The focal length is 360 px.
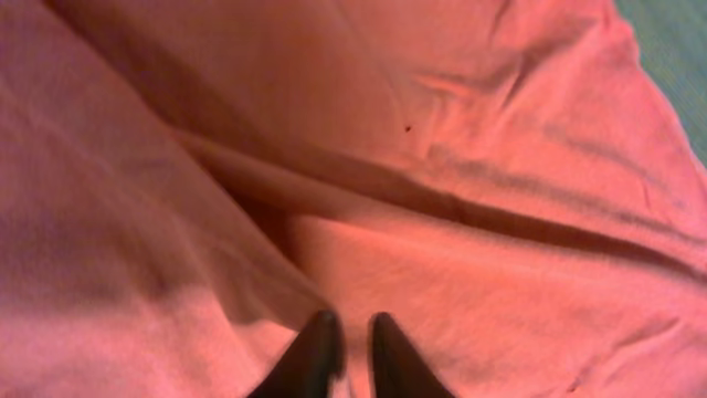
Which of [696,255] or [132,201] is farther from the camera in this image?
[696,255]

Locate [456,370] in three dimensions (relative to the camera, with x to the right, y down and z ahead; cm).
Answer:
(4.6, 7.4, 15.3)

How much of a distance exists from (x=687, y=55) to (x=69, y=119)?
0.296m

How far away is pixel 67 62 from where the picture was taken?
10.8cm

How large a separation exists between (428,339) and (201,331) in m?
0.089

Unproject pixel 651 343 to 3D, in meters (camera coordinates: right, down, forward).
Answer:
(0.161, 0.078, 0.190)

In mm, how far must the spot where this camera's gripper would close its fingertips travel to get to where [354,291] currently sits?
44

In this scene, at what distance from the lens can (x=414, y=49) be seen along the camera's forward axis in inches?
5.76

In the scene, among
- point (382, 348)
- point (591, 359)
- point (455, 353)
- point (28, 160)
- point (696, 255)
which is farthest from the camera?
point (696, 255)

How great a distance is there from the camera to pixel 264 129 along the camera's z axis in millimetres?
129

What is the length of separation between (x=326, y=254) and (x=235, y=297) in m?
0.035

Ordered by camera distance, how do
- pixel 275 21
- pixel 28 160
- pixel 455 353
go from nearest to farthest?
pixel 28 160 < pixel 275 21 < pixel 455 353

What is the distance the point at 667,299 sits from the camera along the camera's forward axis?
194 mm

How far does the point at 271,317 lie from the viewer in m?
0.125

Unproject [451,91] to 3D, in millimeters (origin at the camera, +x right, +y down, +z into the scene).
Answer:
(43, -45, 151)

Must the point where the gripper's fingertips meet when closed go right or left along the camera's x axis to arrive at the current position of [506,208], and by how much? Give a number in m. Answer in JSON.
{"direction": "right", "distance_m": 0.071}

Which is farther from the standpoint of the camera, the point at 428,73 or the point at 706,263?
the point at 706,263

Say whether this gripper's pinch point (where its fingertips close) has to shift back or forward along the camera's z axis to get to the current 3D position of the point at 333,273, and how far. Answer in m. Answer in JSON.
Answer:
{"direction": "forward", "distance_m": 0.042}

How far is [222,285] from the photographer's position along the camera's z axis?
0.121m

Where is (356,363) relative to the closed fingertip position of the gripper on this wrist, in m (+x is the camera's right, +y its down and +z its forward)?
(0.003, 0.029, 0.044)

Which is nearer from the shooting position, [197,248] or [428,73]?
[197,248]

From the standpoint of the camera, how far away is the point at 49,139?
0.351 ft

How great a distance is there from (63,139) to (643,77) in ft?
0.847

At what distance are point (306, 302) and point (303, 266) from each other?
0.013 m

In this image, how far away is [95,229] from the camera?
0.111 meters

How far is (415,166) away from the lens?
147mm

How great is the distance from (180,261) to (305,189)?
4.8cm
